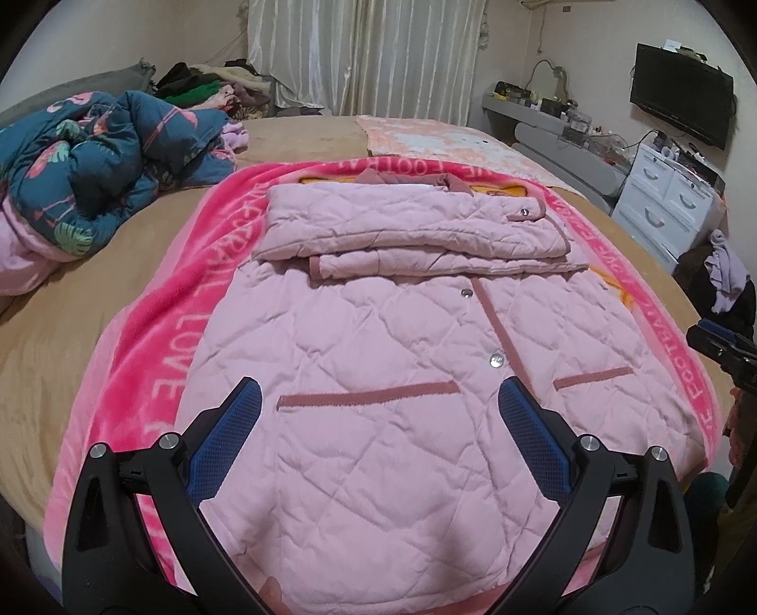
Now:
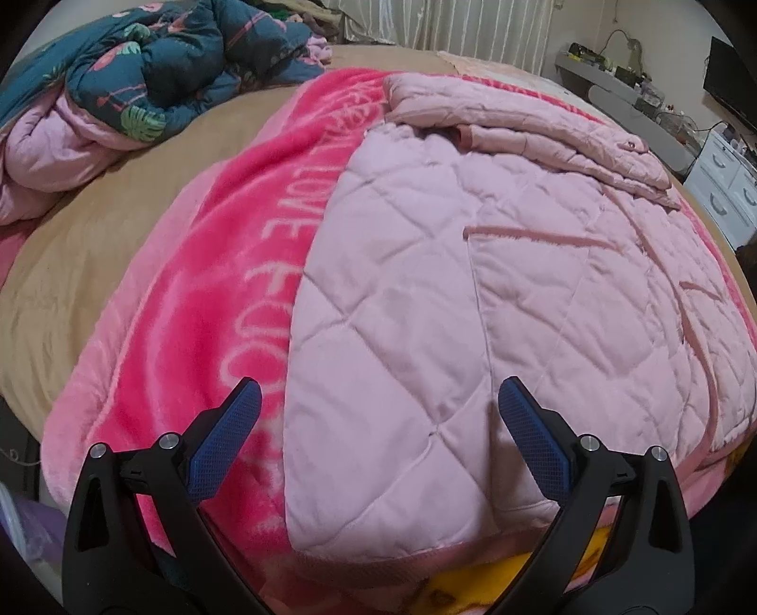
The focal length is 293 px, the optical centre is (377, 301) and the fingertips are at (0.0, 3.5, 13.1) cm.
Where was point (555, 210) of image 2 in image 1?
[382, 352]
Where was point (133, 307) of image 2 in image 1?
[80, 445]
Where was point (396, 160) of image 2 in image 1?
[239, 324]
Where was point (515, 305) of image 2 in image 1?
[301, 473]
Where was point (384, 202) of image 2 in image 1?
[221, 378]
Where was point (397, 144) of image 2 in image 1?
[252, 292]
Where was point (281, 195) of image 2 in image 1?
[165, 352]
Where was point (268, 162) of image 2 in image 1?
[160, 310]
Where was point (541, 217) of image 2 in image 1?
[358, 370]
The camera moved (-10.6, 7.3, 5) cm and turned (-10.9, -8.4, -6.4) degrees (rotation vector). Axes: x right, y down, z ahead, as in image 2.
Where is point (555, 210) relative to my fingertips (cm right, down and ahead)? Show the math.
Same point in image 1: (382, 352)
Lens distortion: too large to triangulate
Estimated depth ≈ 19.6 cm
Right of the camera ≈ 14.4 cm
Down from the camera ≈ -7.4 cm
From the fingertips = (right, down, depth) − fingertips = (14.4, -7.4, 19.6) − (0.0, 3.5, 13.1) = (14.4, -10.9, 6.5) cm
Would the fingertips close on that exact spot? no
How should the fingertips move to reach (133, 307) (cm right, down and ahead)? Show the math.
Same point in image 1: (80, 445)
Lens distortion: too large to triangulate
Estimated depth ≈ 16.0 cm
Right of the camera ≈ -18.0 cm
Down from the camera ≈ 0.4 cm
From the fingertips = (right, down, depth) − fingertips = (-18.0, 0.4, 16.0) − (0.0, 3.5, 13.1) = (-18.0, -3.1, 2.9) cm
Would the fingertips close on that exact spot? no
